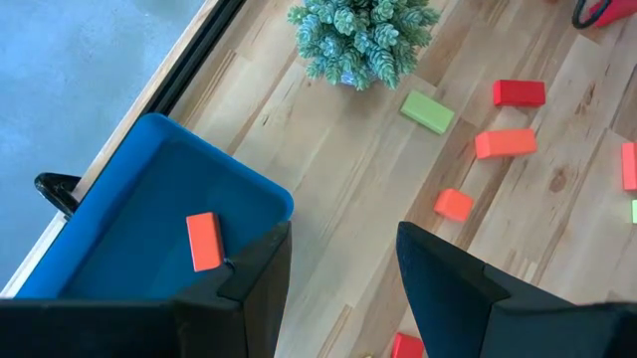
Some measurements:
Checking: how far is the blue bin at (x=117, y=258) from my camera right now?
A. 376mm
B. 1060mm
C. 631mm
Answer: A. 376mm
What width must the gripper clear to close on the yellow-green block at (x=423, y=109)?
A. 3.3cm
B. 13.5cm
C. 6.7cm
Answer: A. 3.3cm
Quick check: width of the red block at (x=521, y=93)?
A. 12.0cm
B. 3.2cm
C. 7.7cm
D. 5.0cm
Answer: B. 3.2cm
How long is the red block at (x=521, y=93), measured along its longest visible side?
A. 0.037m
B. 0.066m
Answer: B. 0.066m
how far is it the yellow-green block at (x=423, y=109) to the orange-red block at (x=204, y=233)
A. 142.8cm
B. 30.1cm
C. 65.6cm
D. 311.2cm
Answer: B. 30.1cm
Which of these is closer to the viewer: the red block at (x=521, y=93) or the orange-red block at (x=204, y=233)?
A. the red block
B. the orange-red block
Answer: B. the orange-red block
